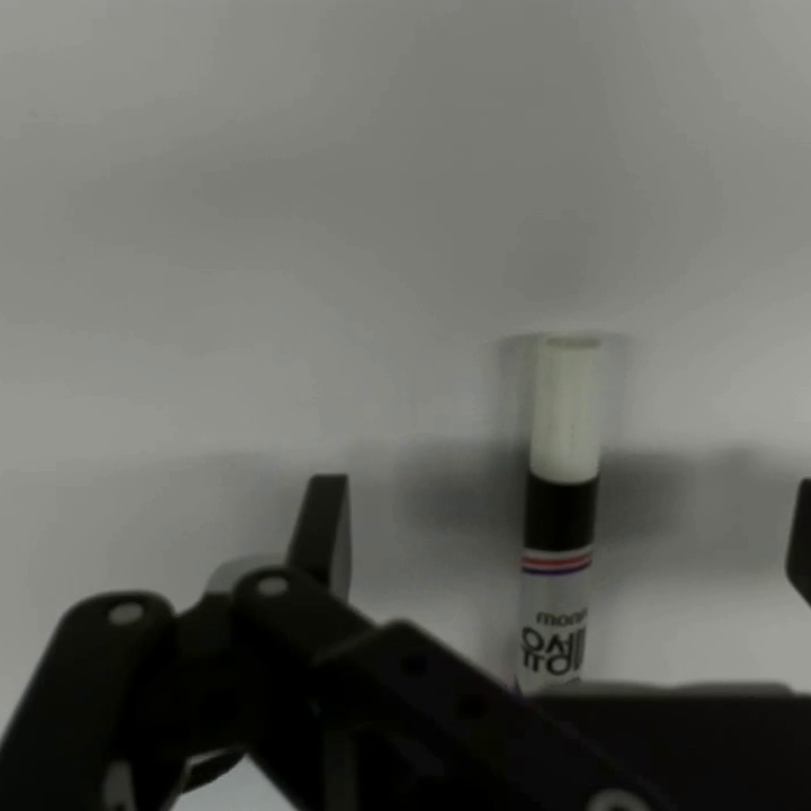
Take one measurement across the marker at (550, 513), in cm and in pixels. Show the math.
True size ≈ 1.4 cm
Edges: (525, 512), (594, 517)
Size in the image = √((594 − 525)² + (517 − 512)²) = 69 px
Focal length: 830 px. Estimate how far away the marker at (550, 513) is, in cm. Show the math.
Depth = focal length × true size ÷ size in the image = 830 × 1.4 ÷ 69 = 16.8 cm
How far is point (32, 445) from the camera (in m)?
0.177
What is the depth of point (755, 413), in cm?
18.4
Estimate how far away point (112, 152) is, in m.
0.156
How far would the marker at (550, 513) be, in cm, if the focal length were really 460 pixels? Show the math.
Depth = focal length × true size ÷ size in the image = 460 × 1.4 ÷ 69 = 9.3 cm
